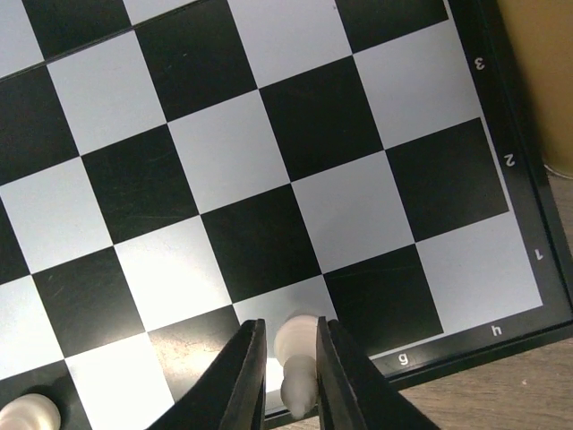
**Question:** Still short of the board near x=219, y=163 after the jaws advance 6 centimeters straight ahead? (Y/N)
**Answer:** N

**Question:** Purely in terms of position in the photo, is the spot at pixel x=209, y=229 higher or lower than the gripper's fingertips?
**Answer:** In the photo, the spot at pixel x=209, y=229 appears higher than the gripper's fingertips.

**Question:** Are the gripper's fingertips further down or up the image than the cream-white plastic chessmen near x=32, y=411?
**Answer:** In the image, the gripper's fingertips appear further up.

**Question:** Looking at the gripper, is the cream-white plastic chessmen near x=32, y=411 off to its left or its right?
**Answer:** The answer is left.

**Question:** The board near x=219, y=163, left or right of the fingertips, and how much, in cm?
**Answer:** 2.3 centimeters to the left.

